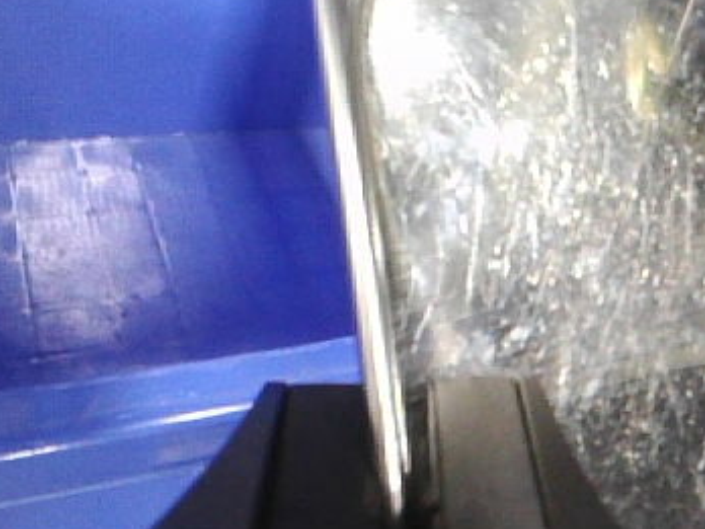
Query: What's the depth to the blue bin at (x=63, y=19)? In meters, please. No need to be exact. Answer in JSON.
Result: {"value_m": 0.47}
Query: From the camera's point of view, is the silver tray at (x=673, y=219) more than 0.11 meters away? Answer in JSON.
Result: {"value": true}
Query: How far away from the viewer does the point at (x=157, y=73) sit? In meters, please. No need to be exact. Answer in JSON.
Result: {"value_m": 0.51}
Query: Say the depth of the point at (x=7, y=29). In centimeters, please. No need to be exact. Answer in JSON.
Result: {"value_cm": 47}
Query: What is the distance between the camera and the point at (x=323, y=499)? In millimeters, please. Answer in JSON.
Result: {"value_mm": 93}
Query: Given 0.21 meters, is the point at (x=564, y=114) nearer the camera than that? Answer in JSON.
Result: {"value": true}
